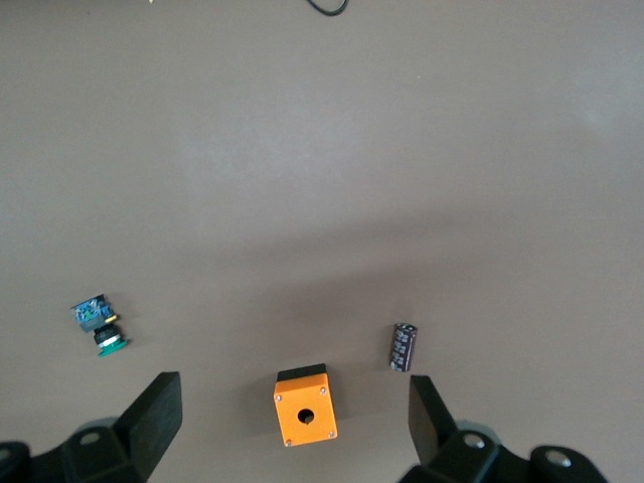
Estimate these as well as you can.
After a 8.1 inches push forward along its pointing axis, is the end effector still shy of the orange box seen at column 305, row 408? yes
